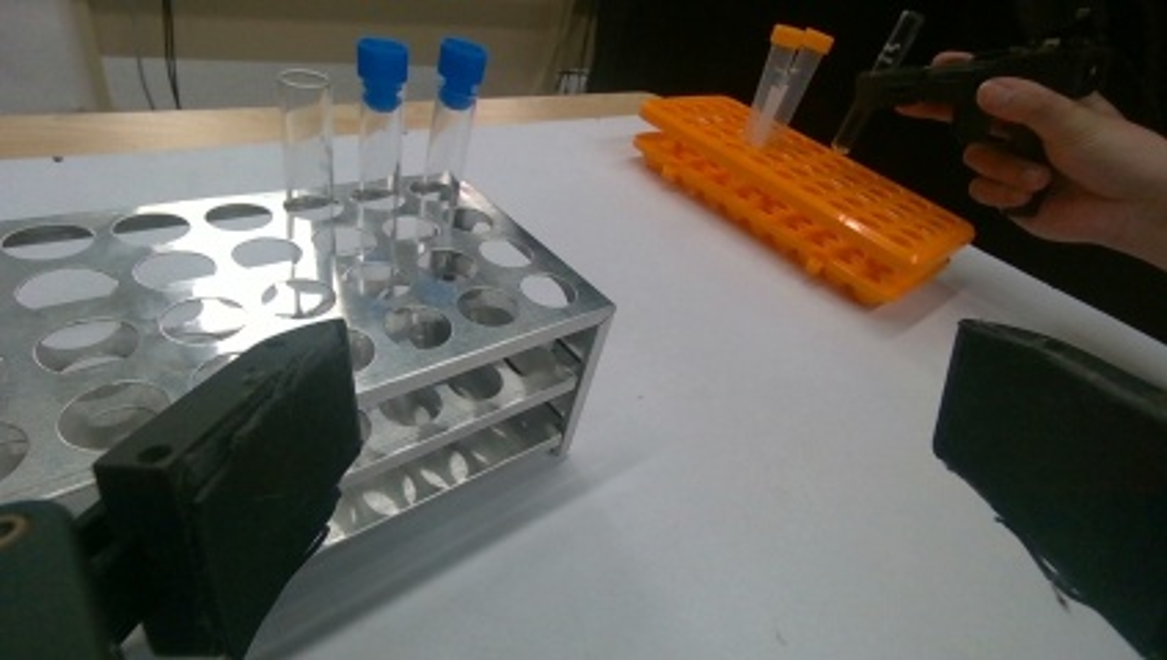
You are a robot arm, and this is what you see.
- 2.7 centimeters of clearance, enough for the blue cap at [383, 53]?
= Yep
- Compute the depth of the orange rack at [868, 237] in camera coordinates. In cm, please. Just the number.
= 37.3
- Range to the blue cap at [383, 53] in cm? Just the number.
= 18.3
